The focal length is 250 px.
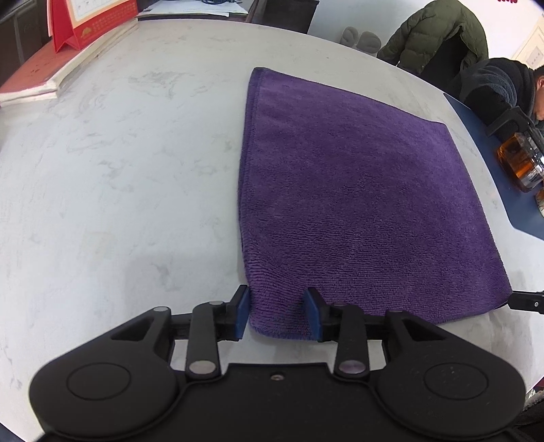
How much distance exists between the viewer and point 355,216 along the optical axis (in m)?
0.211

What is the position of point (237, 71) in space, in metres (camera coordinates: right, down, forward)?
(-0.053, -0.208, 0.276)

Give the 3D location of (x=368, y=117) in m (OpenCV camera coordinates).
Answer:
(0.114, -0.149, 0.286)

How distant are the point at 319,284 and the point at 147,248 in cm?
12.6

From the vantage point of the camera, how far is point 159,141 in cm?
20.2

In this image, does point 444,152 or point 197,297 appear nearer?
point 197,297

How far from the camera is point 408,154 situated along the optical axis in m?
0.273

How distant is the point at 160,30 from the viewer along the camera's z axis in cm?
30.8

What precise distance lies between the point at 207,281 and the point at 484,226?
0.344m

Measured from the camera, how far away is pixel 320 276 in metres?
0.180

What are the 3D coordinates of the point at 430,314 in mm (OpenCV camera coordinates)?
(134, 71, 187)

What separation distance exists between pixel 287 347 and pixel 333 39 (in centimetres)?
196.0

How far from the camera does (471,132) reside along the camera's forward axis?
40.3 centimetres

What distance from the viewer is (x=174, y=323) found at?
0.094 m

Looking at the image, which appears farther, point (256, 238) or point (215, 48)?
point (215, 48)

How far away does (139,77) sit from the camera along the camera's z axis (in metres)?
0.239

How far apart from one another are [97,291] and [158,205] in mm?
79

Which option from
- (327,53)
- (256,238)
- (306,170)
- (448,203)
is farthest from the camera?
(327,53)

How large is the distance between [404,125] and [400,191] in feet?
0.446

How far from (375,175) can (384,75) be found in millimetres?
300

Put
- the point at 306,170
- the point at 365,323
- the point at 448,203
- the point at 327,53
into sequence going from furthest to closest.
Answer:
the point at 327,53, the point at 448,203, the point at 306,170, the point at 365,323

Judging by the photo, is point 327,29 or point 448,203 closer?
point 448,203

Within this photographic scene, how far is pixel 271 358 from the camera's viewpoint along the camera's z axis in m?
0.150
